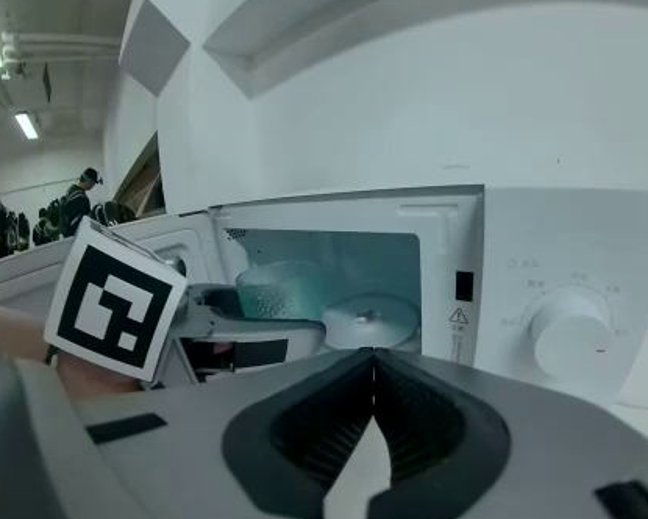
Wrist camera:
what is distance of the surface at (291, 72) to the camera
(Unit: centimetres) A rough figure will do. 52 cm
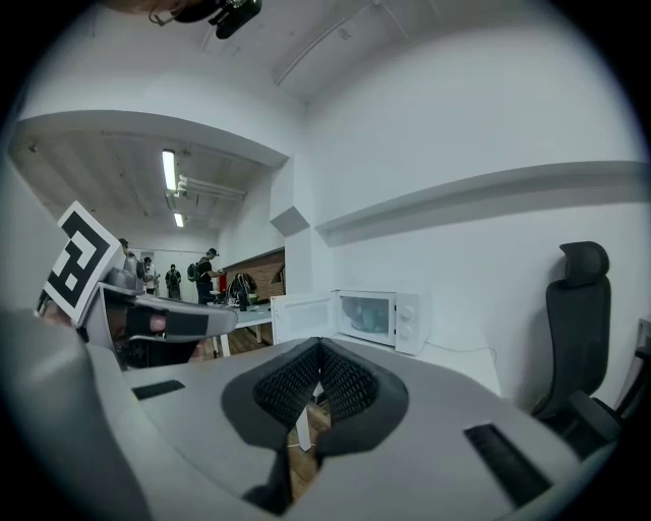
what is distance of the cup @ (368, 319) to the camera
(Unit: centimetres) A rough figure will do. 73 cm
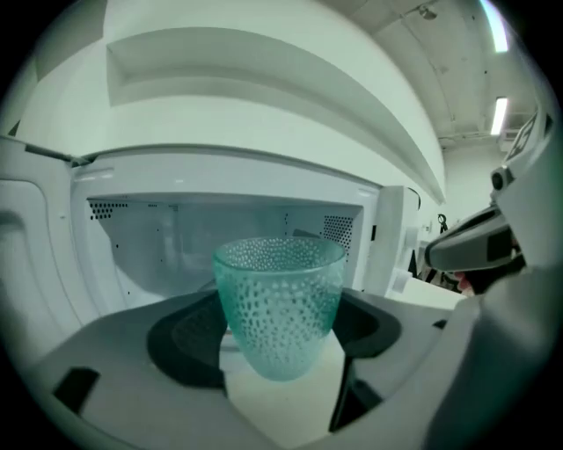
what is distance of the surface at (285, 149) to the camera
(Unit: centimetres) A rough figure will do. 40 cm
